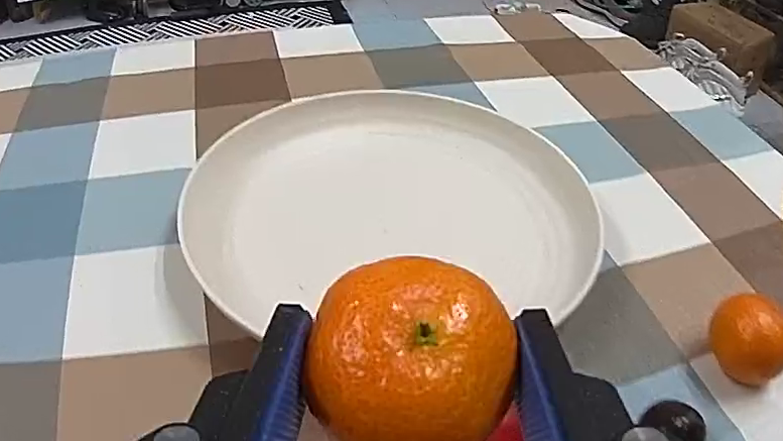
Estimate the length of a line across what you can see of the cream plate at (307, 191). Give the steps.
True size ≈ 22.9 cm
Opposite edges: (178, 218), (595, 201)
Apparent size = √((595 - 178)² + (218 - 201)²) = 417 px
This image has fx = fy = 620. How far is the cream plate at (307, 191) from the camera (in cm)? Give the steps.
Distance = focal length × true size / apparent size = 620 × 22.9 / 417 = 34.0 cm
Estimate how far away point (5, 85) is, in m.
0.439
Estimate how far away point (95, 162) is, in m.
0.371
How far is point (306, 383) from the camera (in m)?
0.107
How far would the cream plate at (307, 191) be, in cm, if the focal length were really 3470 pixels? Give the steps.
Distance = focal length × true size / apparent size = 3470 × 22.9 / 417 = 190.6 cm
